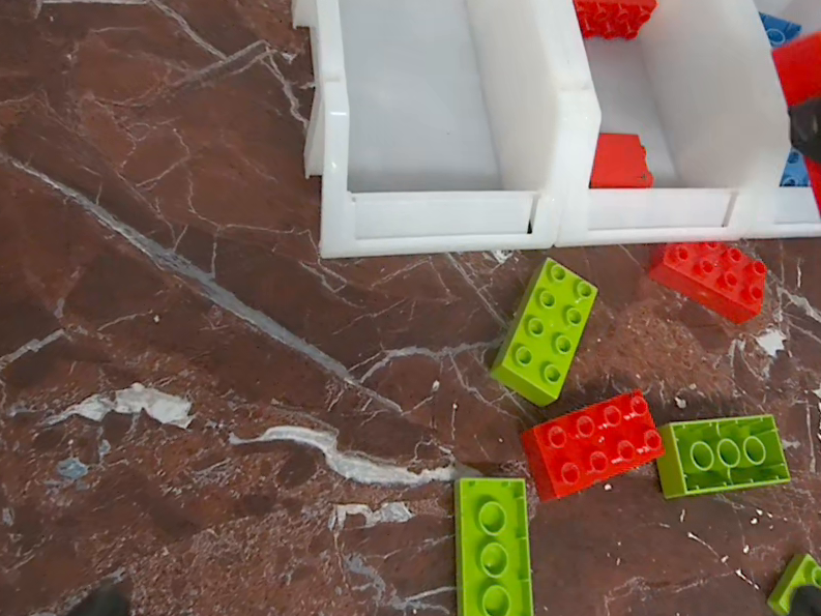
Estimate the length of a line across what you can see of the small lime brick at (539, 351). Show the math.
Real span ~ 6.6 cm
Edges: (519, 395), (575, 276)
Span in the image = sqrt((575 - 519)**2 + (395 - 276)**2) = 132 px
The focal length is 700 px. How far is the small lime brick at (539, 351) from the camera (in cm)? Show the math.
Distance from the camera = focal length * real span / span in the image = 700 * 6.6 / 132 = 35.0 cm
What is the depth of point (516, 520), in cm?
31.7
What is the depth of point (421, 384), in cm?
33.8
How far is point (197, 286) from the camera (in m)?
0.325
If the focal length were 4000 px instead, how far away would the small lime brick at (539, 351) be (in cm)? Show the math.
Distance from the camera = focal length * real span / span in the image = 4000 * 6.6 / 132 = 200.0 cm
